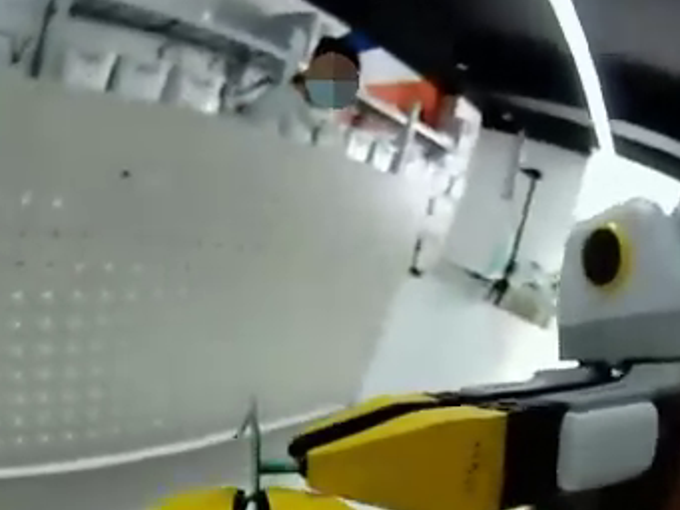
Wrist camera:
- Depth estimate for the spot at pixel (230, 305), please.
- 0.42 m
- Does the spot at pixel (48, 62) appear closer to the camera than the spot at pixel (405, 6) in this picture?
- Yes
- Estimate the depth separation of the spot at pixel (162, 40) relative to the spot at pixel (399, 281).
- 1.73 m
- Quick one: depth of the spot at pixel (166, 343)?
- 0.38 m
- If you measured straight from the spot at pixel (162, 40) to the spot at pixel (230, 305) with a ruler, what would you get?
- 2.67 m
